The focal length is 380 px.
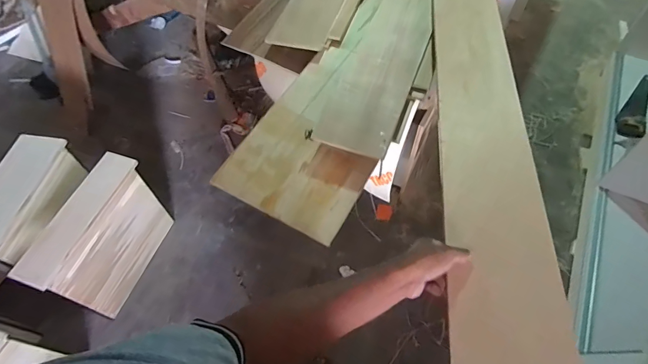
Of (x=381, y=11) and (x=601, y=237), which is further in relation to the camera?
(x=601, y=237)

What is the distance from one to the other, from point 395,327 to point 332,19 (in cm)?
113.6

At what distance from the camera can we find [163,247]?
5.787ft

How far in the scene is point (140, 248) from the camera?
1662mm

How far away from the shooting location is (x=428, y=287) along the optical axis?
596 millimetres

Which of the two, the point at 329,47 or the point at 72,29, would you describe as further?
the point at 72,29

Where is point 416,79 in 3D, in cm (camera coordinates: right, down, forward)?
(23.9, -26.4, 96.8)

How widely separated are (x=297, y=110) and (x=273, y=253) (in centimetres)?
87.4

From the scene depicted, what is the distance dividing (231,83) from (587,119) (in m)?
2.06

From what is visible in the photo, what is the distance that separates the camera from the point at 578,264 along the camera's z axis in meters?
1.59

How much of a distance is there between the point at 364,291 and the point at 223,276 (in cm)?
132.9

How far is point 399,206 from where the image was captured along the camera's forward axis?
1834mm

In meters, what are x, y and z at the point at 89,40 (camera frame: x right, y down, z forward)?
(-1.268, -0.768, 2.034)

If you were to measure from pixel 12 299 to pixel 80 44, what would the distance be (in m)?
1.28

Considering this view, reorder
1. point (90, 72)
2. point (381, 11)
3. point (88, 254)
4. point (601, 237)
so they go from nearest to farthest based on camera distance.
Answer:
point (381, 11), point (88, 254), point (601, 237), point (90, 72)

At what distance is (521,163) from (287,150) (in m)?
0.51

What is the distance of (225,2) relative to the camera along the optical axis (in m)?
1.49

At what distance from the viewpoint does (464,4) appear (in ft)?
3.44

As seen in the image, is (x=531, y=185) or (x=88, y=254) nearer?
(x=531, y=185)

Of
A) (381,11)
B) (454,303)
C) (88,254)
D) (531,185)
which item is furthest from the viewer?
(88,254)

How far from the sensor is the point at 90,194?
135.8cm

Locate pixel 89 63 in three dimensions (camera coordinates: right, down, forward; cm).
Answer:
(-131.4, -66.7, 211.2)

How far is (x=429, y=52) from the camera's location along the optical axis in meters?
1.01
